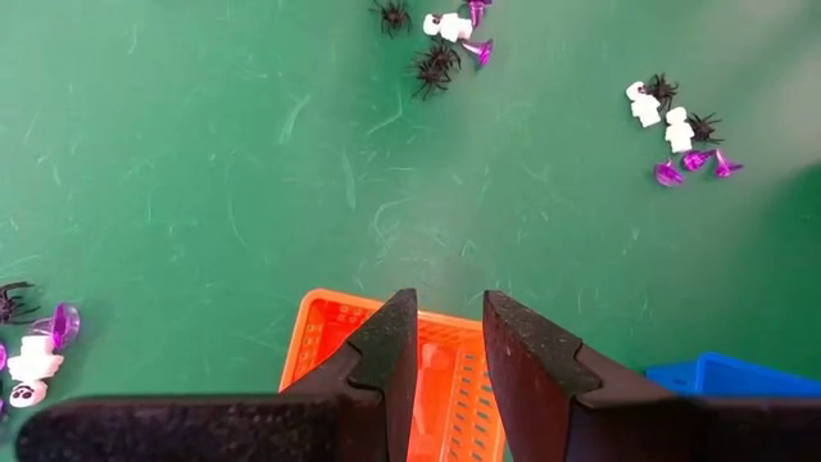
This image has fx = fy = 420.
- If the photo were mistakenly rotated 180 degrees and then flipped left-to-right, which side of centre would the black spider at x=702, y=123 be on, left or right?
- Right.
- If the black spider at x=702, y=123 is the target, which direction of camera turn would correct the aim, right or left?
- Right.
